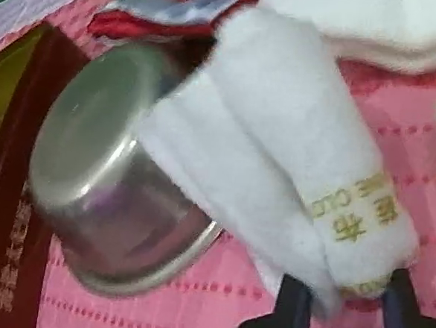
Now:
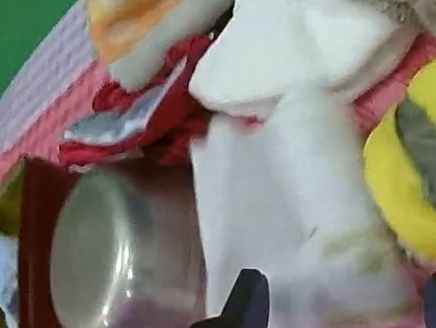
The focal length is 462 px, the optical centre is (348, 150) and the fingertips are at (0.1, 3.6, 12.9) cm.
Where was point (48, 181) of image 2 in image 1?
[62, 55]
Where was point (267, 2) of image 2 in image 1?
out of view
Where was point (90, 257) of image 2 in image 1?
[91, 130]
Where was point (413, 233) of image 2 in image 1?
out of view
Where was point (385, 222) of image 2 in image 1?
out of view
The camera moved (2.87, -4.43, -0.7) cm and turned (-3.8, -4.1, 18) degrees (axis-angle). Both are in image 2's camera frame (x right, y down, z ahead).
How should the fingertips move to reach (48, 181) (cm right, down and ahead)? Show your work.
In image 1: (62, 55)
Lens distortion: too large to triangulate
Depth ≈ 27.5 cm
Right of the camera ≈ -21.1 cm
Down from the camera ≈ 2.2 cm
Offset = (right, down, depth) - fingertips = (-21.1, 2.2, 27.5) - (0.1, 3.6, 12.9) = (-21.2, -1.4, 14.6) cm
Between the fingers? no
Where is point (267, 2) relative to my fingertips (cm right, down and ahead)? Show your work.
In image 1: out of view, so can't triangulate
Depth ≈ 20.0 cm
Right of the camera ≈ -3.7 cm
Down from the camera ≈ -6.7 cm
Offset = (right, down, depth) - fingertips = (-3.7, -6.7, 20.0) - (0.1, 3.6, 12.9) = (-3.8, -10.3, 7.1) cm
Between the fingers? no
